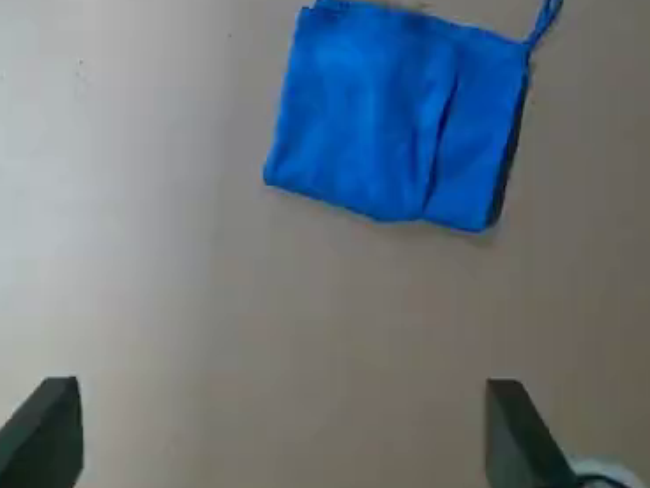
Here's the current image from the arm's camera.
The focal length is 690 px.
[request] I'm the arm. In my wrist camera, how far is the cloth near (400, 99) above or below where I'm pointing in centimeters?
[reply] up 4.8
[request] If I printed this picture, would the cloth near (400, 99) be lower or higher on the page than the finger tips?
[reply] higher
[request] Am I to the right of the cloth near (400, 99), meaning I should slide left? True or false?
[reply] false
